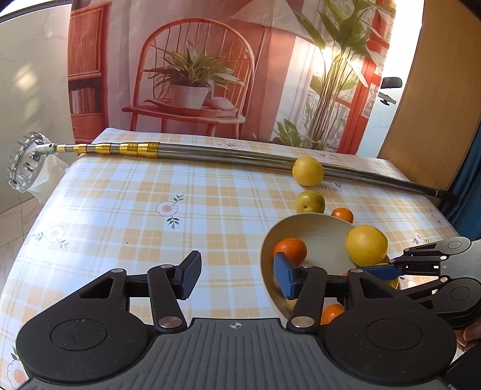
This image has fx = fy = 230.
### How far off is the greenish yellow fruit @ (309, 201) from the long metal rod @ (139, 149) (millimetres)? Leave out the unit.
310

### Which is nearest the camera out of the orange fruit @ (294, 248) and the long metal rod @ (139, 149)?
orange fruit

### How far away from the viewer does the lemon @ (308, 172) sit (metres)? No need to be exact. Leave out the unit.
0.38

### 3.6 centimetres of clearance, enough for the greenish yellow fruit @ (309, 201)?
No.

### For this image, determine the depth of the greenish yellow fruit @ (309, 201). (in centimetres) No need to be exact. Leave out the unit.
31

